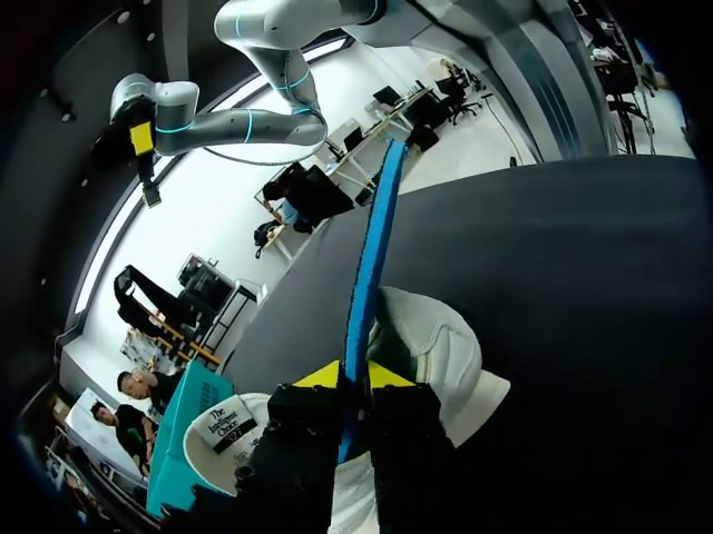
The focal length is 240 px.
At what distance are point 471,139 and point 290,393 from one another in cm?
309.9

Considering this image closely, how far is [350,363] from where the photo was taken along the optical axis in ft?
0.34

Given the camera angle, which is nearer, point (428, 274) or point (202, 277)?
point (428, 274)

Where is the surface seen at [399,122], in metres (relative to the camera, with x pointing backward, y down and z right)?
(-3.318, -2.511, 0.747)

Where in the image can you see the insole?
(371,247)

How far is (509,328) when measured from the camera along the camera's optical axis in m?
0.17

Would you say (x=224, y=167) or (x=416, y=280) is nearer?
(x=416, y=280)

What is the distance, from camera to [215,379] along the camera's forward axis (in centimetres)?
50.2

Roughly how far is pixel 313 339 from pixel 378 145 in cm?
396.6

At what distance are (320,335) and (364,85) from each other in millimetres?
4641

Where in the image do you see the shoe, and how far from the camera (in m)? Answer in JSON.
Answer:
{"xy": [437, 347], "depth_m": 0.118}

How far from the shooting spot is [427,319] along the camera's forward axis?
0.12 meters

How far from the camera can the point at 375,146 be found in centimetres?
357.1

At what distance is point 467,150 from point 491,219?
8.425 ft

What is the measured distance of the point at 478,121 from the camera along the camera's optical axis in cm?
245.4

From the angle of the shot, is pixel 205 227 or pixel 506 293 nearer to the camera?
pixel 506 293

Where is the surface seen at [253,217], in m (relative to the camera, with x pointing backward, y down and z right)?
(-2.782, -0.713, -1.305)

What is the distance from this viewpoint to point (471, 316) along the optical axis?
206mm

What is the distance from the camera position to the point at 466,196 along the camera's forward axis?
0.34m
